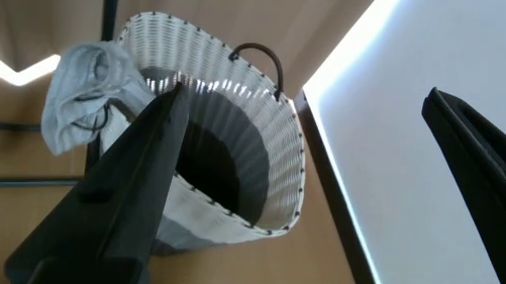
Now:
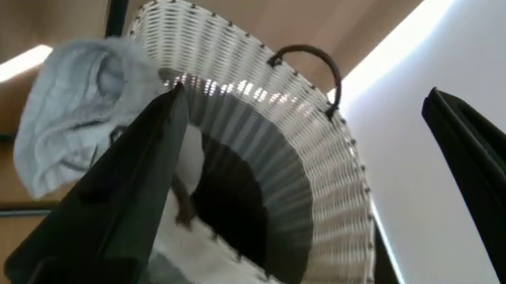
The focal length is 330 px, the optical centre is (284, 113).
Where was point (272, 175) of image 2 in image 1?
[242, 150]
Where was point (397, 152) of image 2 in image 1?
[360, 132]
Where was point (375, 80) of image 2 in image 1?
[340, 71]
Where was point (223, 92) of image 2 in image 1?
[199, 83]
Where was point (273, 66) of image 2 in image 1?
[232, 60]
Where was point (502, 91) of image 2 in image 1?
[434, 71]
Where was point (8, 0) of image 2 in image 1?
[27, 19]
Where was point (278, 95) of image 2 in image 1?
[240, 83]
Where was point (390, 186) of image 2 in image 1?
[356, 163]
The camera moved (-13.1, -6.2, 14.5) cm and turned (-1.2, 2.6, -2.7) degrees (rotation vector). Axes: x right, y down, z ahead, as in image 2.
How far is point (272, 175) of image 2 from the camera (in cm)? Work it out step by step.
Same point in image 1: (242, 150)
Lens distortion: small
Corrected for the turn = (242, 150) rotated by (1.2, -2.6, 2.7) degrees = (225, 141)
Disparity in x = 225 - 272 = -47 px
Pixels from centre = 225 - 284 = -59 px
Depth = (focal length * move right - pixels from centre * move ahead) / disparity = (330 * (-13.1) - (-59) * 14.5) / (-47) = (-4323 - (-855.5)) / (-47) = -3467.5 / (-47) = 73.8 cm
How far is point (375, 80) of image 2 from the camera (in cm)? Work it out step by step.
Same point in image 1: (340, 71)
Lens distortion: small
Corrected for the turn = (340, 71) rotated by (1.2, -2.6, 2.7) degrees = (327, 67)
Disparity in x = 327 - 375 = -48 px
Pixels from centre = 327 - 284 = 43 px
Depth = (focal length * move right - pixels from centre * move ahead) / disparity = (330 * (-13.1) - 43 * 14.5) / (-48) = (-4323 - 623.5) / (-48) = -4946.5 / (-48) = 103.1 cm
